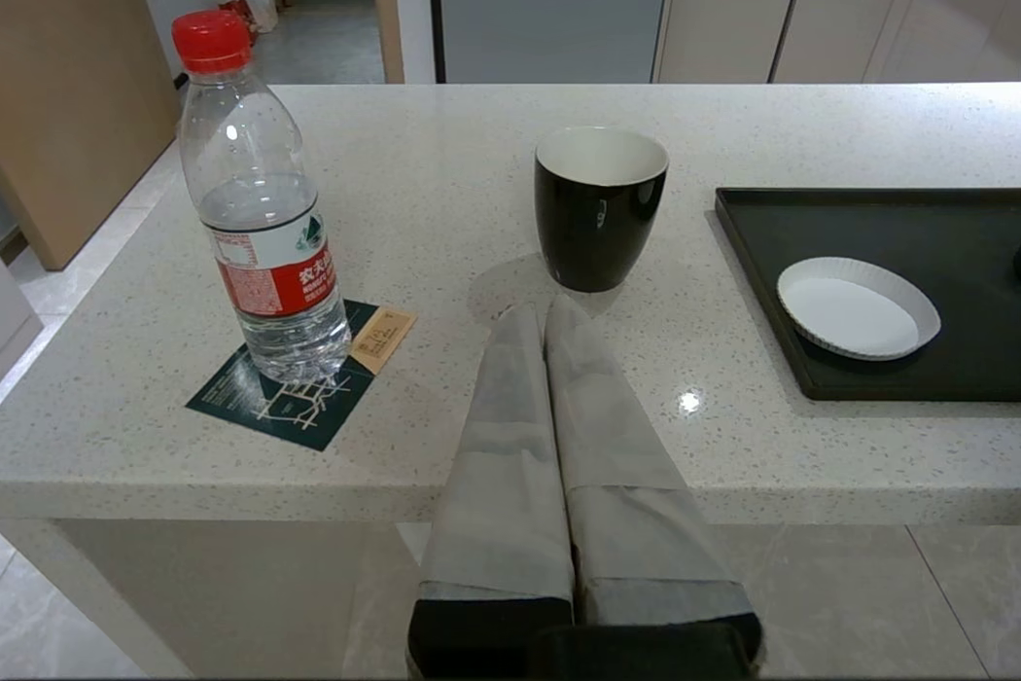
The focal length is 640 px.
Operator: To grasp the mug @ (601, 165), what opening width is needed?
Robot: I'd put it at 8.0 centimeters.
